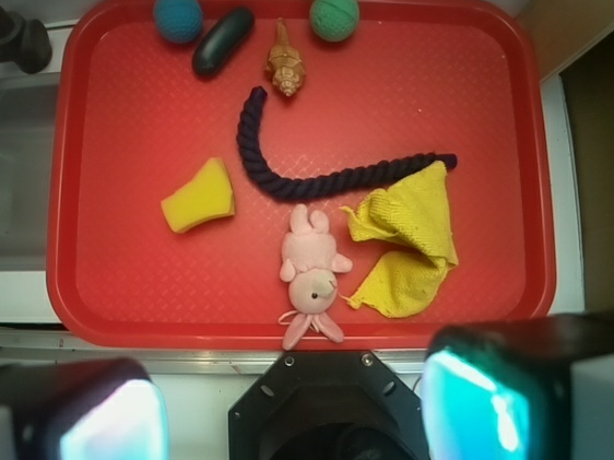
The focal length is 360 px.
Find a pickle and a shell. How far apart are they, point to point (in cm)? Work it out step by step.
Pickle: pixel (224, 42), depth ~ 28.7 cm
Shell: pixel (284, 65), depth ~ 27.7 cm
Offset across the image ~ 5.5 cm
Depth offset = 28.7 - 27.7 = 1.0 cm
Straight-line distance = sqrt(offset across the image**2 + depth offset**2) = sqrt(5.5**2 + 1.0**2) = 5.6 cm
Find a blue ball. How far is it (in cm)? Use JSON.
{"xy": [178, 15], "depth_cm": 27.3}
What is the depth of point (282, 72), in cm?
27.8
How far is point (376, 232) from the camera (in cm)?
25.8
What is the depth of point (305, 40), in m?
0.306
